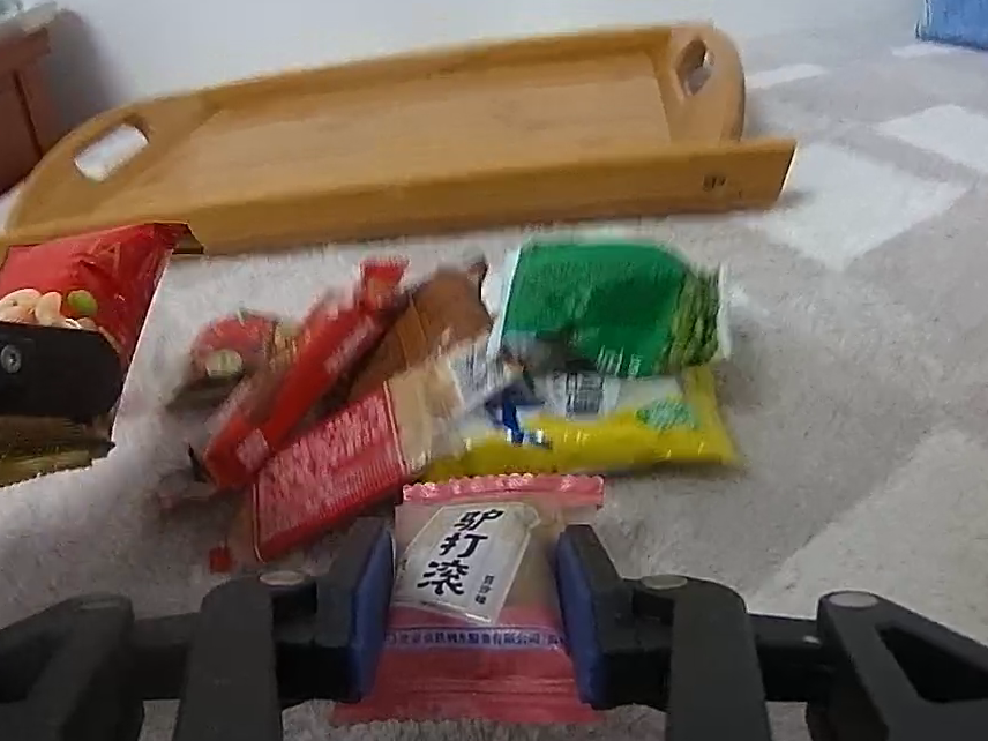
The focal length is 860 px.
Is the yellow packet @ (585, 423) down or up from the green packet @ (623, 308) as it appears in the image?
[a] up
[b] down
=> b
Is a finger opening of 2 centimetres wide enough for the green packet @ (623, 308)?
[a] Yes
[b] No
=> b
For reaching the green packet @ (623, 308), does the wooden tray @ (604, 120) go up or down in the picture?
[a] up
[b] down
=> b
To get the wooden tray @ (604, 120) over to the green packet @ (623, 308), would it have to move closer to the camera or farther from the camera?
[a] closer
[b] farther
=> a
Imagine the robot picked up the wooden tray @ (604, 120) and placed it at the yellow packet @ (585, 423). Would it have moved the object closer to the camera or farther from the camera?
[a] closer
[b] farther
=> a
